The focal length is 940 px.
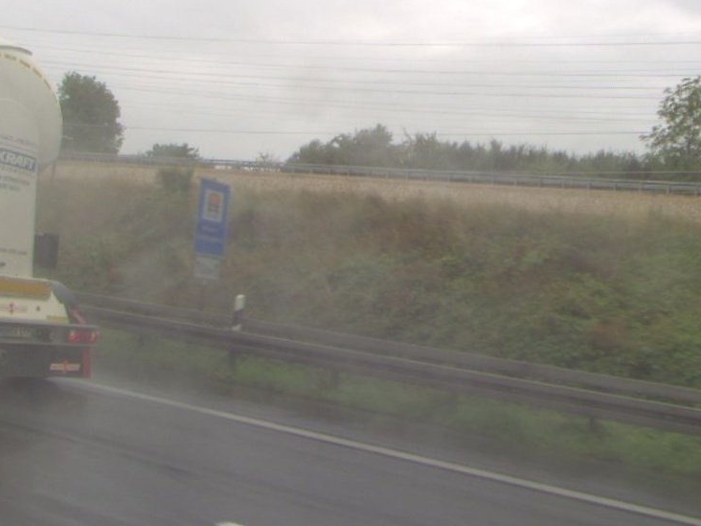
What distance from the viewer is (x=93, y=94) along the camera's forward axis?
1056 cm

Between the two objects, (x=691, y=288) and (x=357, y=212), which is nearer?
(x=691, y=288)

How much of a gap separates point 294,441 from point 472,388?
387 centimetres

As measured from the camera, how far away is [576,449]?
11.4m

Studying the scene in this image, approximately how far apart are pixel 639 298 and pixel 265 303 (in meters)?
7.41

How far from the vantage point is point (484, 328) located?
16734mm

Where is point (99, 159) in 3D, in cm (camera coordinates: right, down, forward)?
(-286, -112, 1087)

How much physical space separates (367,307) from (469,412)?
5562 millimetres

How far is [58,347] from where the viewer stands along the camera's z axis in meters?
9.82

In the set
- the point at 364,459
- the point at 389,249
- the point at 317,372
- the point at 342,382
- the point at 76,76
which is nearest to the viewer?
the point at 364,459

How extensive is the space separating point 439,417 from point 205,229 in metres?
5.88

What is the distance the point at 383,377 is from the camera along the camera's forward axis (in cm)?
1340

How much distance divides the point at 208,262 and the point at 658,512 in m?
9.98

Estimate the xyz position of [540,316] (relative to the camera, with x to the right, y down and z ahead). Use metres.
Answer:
(3.29, 0.90, 16.24)

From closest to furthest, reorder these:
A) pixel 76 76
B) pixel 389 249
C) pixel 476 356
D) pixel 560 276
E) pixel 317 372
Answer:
pixel 76 76 → pixel 476 356 → pixel 317 372 → pixel 560 276 → pixel 389 249

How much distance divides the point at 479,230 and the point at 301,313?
4.86 meters

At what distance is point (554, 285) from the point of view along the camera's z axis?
57.0ft

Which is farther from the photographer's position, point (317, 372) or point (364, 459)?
point (317, 372)

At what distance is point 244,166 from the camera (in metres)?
16.6

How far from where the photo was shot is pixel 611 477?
1115 cm

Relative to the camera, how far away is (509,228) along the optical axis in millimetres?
20678

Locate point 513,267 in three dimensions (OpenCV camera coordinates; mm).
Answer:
(3167, 94, 18202)

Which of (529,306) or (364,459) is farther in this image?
(529,306)
